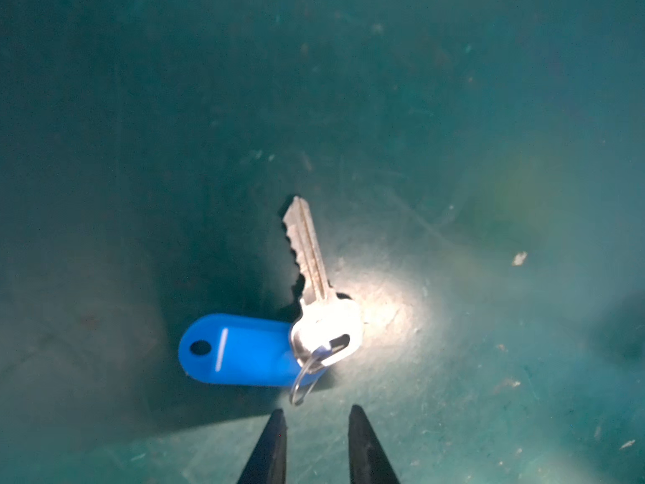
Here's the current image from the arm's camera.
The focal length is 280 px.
What's the minimum gripper opening that fits around the blue plastic tag at 233,350 (centimeters)? Round it.
Answer:
2 centimeters
Depth estimate for the blue plastic tag at 233,350, please.
1) 17 centimeters
2) 8 centimeters
Answer:
2)
Let me know the length of the blue plastic tag at 233,350.
1) 12 centimeters
2) 3 centimeters
3) 6 centimeters
4) 22 centimeters
Answer:
2)
